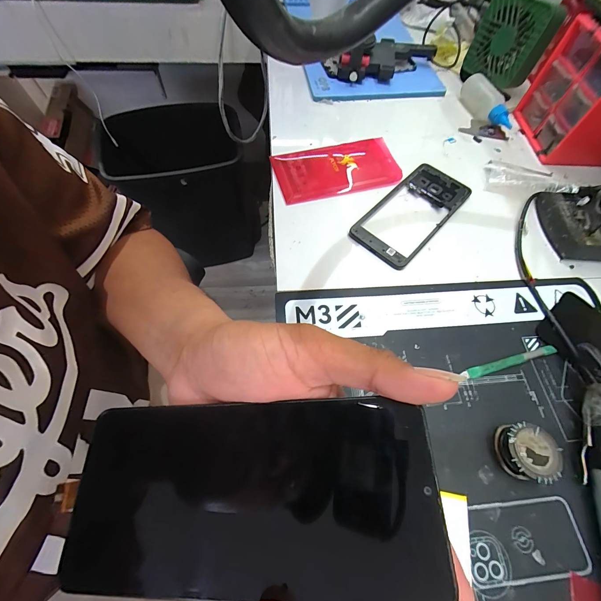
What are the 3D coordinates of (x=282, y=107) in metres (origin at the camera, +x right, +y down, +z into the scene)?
(-0.070, -0.743, 1.109)

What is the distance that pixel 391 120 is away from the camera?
1.760 ft

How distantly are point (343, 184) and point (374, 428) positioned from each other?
279 mm

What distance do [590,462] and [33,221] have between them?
0.43m

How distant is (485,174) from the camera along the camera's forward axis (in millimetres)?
399

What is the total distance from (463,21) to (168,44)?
60.8 centimetres

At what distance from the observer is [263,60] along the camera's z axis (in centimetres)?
65.8

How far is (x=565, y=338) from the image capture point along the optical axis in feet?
0.90

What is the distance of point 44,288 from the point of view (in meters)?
0.21

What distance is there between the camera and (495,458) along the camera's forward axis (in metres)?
0.23

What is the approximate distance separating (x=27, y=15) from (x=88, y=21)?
10.6cm

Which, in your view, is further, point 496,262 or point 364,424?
point 496,262

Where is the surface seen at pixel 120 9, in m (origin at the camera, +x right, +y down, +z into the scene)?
(-0.350, -0.567, 0.566)

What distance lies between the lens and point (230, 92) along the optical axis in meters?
1.11

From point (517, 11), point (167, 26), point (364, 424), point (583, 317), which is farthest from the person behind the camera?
point (167, 26)

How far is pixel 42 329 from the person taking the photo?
7.58 inches

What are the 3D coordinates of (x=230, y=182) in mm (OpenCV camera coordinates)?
(-200, -339, 831)

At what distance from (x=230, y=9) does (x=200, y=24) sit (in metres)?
0.68

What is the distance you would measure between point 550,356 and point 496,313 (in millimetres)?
59

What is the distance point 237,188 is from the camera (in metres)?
0.86

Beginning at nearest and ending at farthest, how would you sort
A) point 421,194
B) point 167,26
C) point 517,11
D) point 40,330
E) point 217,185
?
point 40,330
point 421,194
point 517,11
point 167,26
point 217,185

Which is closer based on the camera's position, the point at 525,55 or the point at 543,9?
the point at 543,9

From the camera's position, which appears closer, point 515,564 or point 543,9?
point 515,564
